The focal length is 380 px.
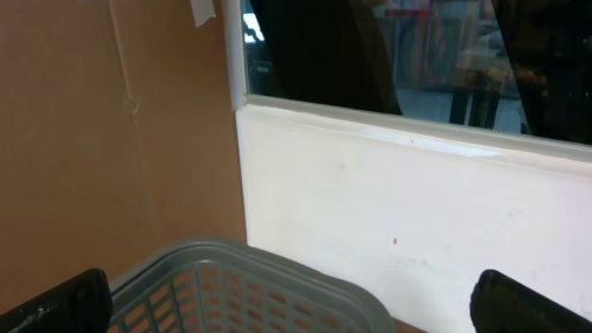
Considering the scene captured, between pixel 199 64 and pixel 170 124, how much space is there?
120mm

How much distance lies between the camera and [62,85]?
481mm

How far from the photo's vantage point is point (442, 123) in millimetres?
599

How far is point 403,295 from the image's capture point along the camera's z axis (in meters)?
0.702

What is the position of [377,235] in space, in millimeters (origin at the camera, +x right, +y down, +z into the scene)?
(145, 123, 685)

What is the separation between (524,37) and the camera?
1.640 feet

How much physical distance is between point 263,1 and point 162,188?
392mm

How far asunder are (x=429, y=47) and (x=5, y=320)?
60.0 cm

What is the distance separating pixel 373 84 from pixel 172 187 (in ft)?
1.291

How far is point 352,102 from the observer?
2.214 ft

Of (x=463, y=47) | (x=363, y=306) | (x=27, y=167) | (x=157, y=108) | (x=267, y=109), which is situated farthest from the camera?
(x=267, y=109)

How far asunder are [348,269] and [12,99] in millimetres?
609

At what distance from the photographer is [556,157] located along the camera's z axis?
501 mm

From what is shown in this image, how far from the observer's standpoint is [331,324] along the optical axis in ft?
1.386

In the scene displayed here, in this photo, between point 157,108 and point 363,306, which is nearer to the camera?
point 363,306

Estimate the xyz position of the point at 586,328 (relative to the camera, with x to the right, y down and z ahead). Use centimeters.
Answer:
(4.8, 2.7, 6.4)

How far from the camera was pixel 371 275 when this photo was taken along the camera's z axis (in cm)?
72.5

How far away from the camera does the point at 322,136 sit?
677mm

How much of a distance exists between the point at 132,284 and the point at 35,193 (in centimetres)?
18.8

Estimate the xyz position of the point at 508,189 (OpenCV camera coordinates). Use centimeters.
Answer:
(29.6, 3.2, 53.4)

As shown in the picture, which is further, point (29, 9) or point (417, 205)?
point (417, 205)

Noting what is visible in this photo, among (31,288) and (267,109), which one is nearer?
(31,288)

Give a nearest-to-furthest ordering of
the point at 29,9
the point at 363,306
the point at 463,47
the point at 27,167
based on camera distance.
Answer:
the point at 363,306
the point at 29,9
the point at 27,167
the point at 463,47
